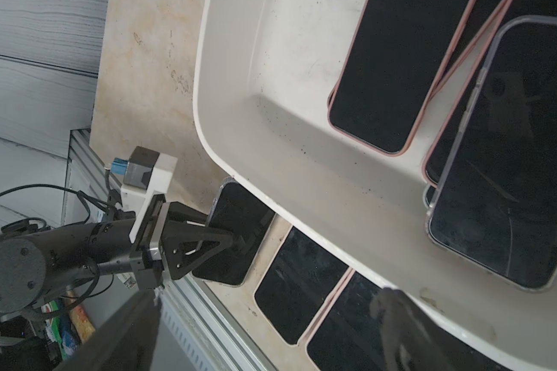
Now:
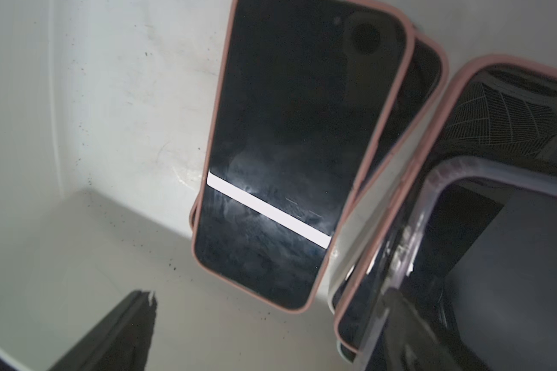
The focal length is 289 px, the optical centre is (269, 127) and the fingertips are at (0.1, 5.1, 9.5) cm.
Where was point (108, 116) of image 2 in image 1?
[284, 45]
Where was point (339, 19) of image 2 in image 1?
out of view
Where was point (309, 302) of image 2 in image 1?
[405, 146]
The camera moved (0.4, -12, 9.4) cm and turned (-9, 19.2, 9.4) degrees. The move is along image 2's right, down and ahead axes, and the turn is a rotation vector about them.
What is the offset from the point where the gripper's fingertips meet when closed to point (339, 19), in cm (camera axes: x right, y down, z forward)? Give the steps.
In image 1: out of view, so can't triangulate
Depth ≈ 10.8 cm
Right of the camera ≈ 2.6 cm
Down from the camera ≈ -3.8 cm
From the fingertips = (right, down, depth) - fingertips = (2.6, -3.8, 10.8) - (0.1, 5.1, 9.5) = (2.5, -8.9, 1.3) cm
If I closed now, would that point be between the fingertips? no
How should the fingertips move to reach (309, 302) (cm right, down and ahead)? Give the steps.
In image 1: (405, 146)
Lens distortion: small
Corrected for the turn = (405, 146) rotated by (9, -19.2, -9.4) degrees = (298, 88)
Shift in y = 88 - 302 = -214 px
Pixels from centre = 88 - 127 = -39 px
Depth = (focal length · move down - pixels from centre · move ahead) / shift = (289 · (-12) - (-39) · 9.4) / (-214) = (-3468 - (-366.6)) / (-214) = -3101.4 / (-214) = 14.5 cm
Right of the camera ≈ 2.0 cm
Down from the camera ≈ 8.1 cm
From the fingertips = (right, down, depth) - fingertips = (2.0, 8.1, 14.5) - (0.1, 5.1, 9.5) = (1.9, 3.0, 5.0) cm
If I closed now, would that point be between the fingertips? no
